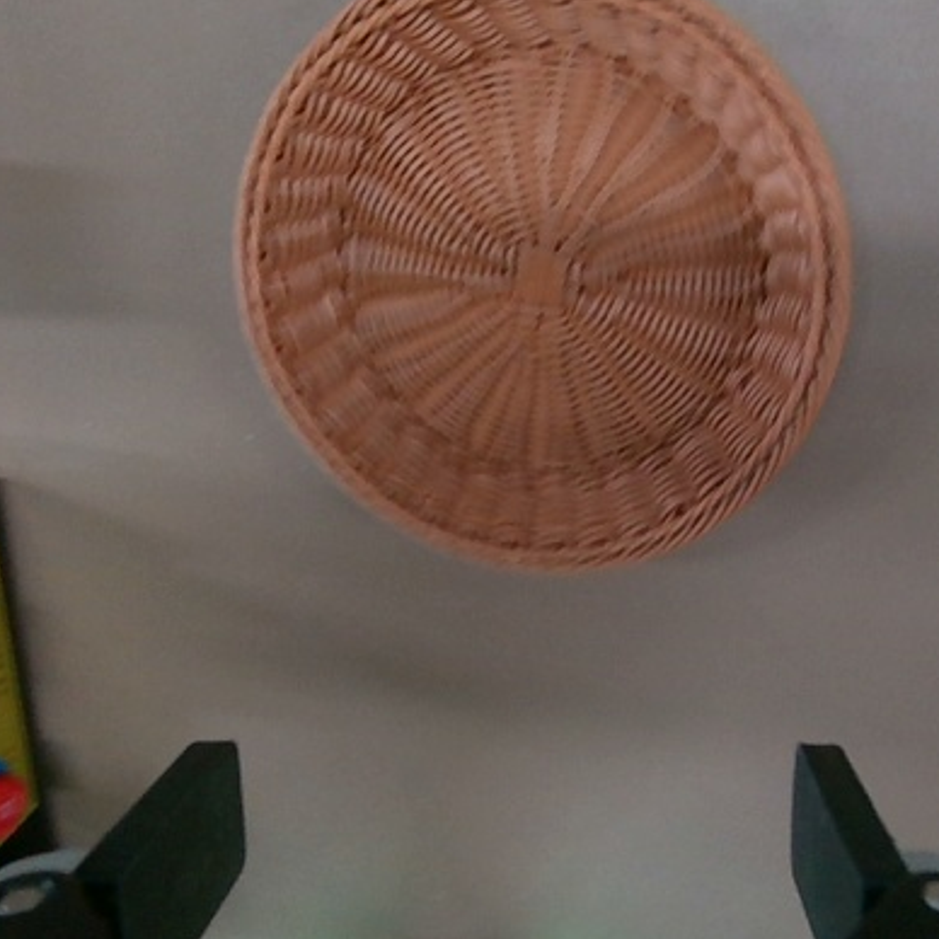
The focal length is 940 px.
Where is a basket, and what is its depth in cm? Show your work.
Position in the image: (548, 262)
Opposite edges: (240, 257), (848, 257)
Size in pixels = 848 - 240 = 608 px
True size ≈ 28.6 cm
Depth = focal length · true size / size in pixels = 940 · 28.6 / 608 = 44.2 cm
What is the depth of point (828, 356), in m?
0.43
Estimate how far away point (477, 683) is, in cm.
59.6
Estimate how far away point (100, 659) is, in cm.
63.1
